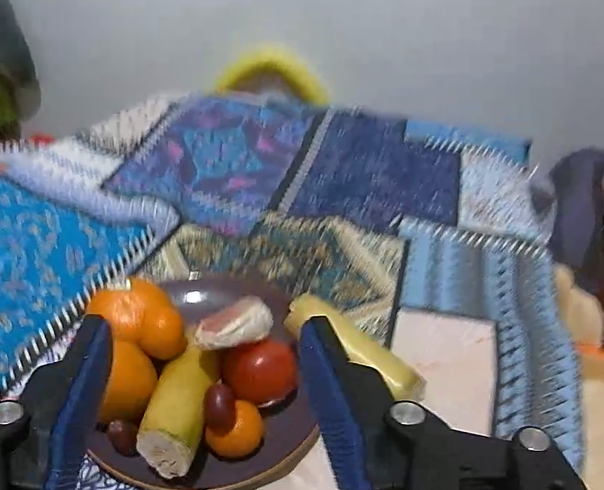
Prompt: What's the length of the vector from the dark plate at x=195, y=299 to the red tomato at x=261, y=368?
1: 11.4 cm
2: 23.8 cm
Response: 1

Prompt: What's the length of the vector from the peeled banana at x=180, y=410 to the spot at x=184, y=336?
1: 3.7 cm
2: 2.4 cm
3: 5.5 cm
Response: 3

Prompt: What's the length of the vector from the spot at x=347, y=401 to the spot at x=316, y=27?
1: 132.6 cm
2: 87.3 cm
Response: 1

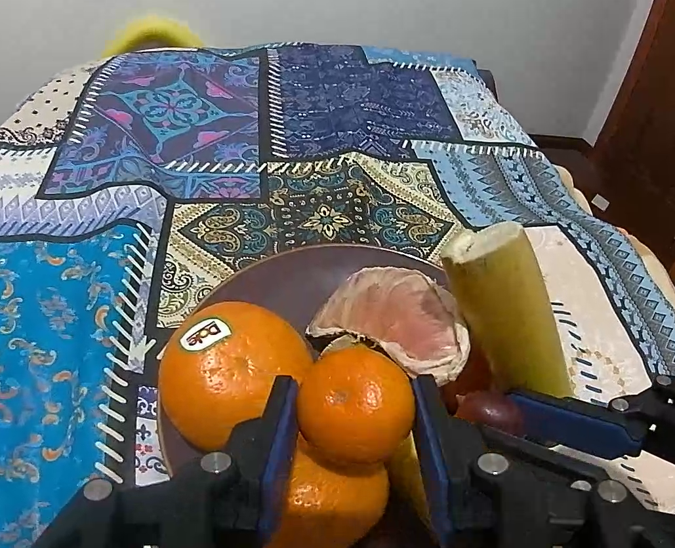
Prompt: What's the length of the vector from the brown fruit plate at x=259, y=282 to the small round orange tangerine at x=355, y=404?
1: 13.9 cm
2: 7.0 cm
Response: 1

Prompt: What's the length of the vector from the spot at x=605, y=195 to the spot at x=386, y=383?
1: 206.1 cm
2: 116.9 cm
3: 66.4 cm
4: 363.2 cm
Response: 1

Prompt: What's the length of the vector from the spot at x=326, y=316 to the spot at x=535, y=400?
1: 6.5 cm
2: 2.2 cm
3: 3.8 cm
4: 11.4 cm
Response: 4

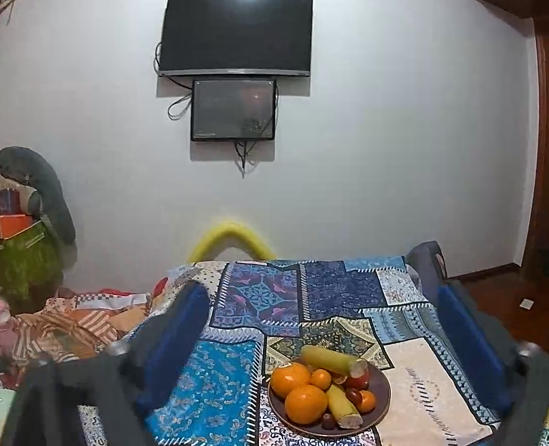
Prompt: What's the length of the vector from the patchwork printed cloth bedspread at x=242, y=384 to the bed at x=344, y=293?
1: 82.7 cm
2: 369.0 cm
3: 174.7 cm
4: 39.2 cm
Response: 4

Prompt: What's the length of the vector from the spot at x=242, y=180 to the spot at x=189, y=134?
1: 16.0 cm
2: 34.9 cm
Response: 2

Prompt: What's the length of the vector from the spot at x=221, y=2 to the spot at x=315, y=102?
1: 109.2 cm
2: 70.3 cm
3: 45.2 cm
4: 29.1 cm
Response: 2

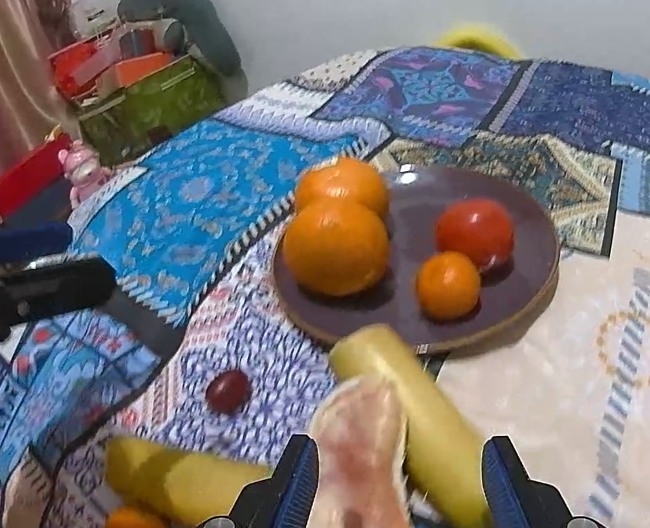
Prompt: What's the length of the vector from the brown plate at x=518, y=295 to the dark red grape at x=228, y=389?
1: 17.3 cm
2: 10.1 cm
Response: 1

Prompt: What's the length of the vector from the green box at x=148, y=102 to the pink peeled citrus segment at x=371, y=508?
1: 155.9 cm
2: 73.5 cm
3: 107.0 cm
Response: 1

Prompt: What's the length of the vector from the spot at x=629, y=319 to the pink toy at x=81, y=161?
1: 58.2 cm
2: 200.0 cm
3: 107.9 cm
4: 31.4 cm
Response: 3

